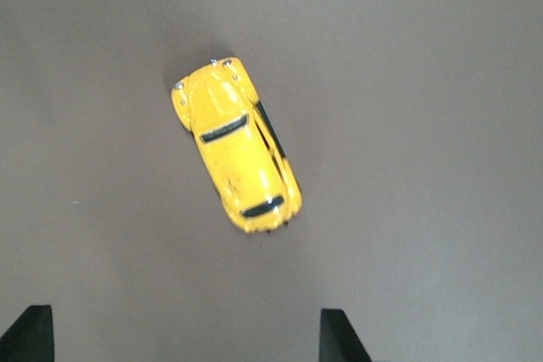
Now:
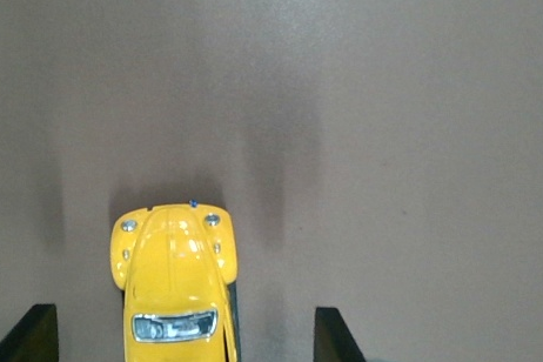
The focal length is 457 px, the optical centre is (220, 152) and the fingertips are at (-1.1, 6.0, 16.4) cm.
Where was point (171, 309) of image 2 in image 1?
[220, 122]
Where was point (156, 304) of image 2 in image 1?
[211, 123]
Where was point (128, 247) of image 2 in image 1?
[183, 97]
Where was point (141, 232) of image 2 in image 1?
[187, 87]
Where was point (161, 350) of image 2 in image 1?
[221, 143]
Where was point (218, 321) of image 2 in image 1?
[250, 117]
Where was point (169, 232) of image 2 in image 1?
[205, 82]
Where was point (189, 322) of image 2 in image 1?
[233, 124]
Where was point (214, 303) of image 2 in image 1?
[245, 110]
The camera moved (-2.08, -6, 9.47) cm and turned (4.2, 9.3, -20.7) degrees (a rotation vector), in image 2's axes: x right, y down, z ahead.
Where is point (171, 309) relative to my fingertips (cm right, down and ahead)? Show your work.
In image 1: (220, 122)
Lens distortion: small
Corrected for the turn = (220, 122) rotated by (-4.2, -9.3, 20.7) degrees = (152, 143)
Disparity in y = 143 - 309 = -166 px
Pixels from centre = 143 - 152 = -9 px
Depth = (focal length * move down - pixels from centre * move ahead) / disparity = (457 * (-6) - (-9) * 9.47) / (-166) = (-2742 - (-85.23)) / (-166) = -2656.77 / (-166) = 16.0 cm
Right of the camera = (x - centre x) * depth / focal length = (171 - 220) * 16.0 / 457 = -1.7 cm
Down from the camera = (y - centre y) * depth / focal length = (309 - 152) * 16.0 / 457 = 5.5 cm
Offset = (right, down, depth) - fingertips = (-1.7, 5.5, 16.0) - (-1.1, 6.0, 16.4) = (-0.6, -0.5, -0.4) cm
Would the fingertips close on that exact spot? yes
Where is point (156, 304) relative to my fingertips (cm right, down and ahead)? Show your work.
In image 1: (211, 123)
Lens distortion: small
Corrected for the turn = (211, 123) rotated by (-4.2, -9.3, 20.7) degrees = (143, 141)
Disparity in y = 141 - 304 = -163 px
Pixels from centre = 141 - 152 = -11 px
Depth = (focal length * move down - pixels from centre * move ahead) / disparity = (457 * (-6) - (-11) * 9.47) / (-163) = (-2742 - (-104.17)) / (-163) = -2637.83 / (-163) = 16.2 cm
Right of the camera = (x - centre x) * depth / focal length = (156 - 220) * 16.2 / 457 = -2.3 cm
Down from the camera = (y - centre y) * depth / focal length = (304 - 152) * 16.2 / 457 = 5.4 cm
Offset = (right, down, depth) - fingertips = (-2.3, 5.4, 16.2) - (-1.1, 6.0, 16.4) = (-1.2, -0.6, -0.2) cm
Would the fingertips close on that exact spot? yes
